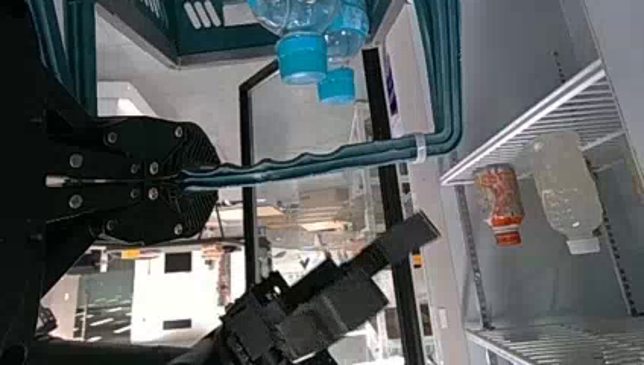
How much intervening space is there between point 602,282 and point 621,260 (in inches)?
2.02

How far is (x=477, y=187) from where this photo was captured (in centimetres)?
54.9

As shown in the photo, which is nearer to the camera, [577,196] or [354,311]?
[354,311]

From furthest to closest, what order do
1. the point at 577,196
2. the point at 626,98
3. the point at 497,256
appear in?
the point at 497,256 > the point at 577,196 > the point at 626,98

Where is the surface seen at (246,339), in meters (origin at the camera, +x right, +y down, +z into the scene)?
(-0.082, 0.174, 0.359)

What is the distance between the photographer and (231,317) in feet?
1.200

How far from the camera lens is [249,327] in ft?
1.173

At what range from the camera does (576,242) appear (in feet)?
1.227

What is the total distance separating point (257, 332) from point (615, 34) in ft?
1.273

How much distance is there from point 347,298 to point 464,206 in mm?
513

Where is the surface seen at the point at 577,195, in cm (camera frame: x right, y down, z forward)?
(29.3, 1.7, 37.4)

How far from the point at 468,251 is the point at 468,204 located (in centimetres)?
9.1

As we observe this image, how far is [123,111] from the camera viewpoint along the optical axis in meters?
1.413

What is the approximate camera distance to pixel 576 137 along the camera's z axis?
39.2 cm

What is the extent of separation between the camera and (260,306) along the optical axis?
1.122ft

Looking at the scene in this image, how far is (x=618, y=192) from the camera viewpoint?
58.1 centimetres

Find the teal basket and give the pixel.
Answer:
(219, 57)

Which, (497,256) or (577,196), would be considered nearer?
(577,196)
